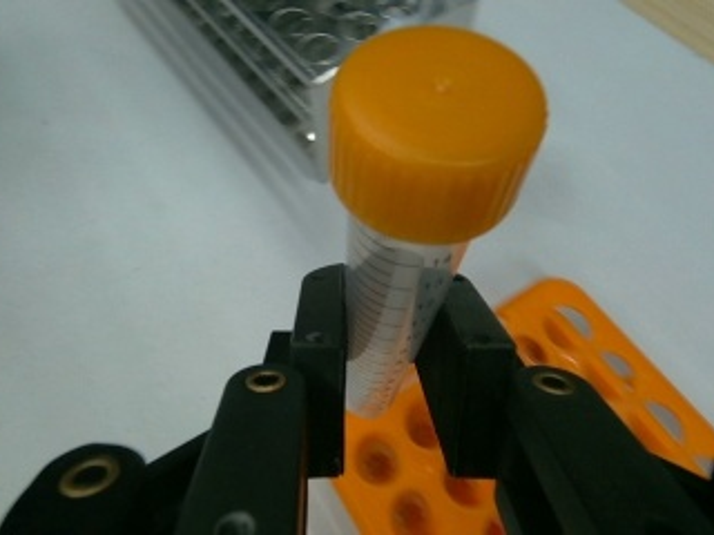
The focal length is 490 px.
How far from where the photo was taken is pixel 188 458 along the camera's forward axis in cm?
6.5

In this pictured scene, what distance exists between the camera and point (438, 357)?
3.34 inches

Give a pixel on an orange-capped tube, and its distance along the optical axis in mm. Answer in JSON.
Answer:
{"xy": [425, 210], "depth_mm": 51}

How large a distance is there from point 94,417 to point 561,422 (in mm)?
226

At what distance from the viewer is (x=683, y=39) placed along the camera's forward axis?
1.191 feet

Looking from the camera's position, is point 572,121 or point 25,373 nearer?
point 25,373

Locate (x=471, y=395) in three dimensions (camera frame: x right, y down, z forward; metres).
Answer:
(0.017, 0.019, 0.074)

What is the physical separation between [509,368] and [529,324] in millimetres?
128

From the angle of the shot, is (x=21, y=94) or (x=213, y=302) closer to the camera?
(x=213, y=302)

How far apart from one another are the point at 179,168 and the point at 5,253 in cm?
10.7

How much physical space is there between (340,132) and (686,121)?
1.075 feet

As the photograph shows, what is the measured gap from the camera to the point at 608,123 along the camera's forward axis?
0.300m

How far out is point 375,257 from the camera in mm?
67

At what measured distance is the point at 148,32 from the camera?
1.100 feet

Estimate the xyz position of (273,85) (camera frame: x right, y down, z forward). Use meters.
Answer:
(-0.045, -0.097, 0.257)

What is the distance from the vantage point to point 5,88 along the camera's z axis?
1.024ft

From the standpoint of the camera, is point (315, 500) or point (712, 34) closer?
point (315, 500)

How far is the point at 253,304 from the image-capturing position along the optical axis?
248mm
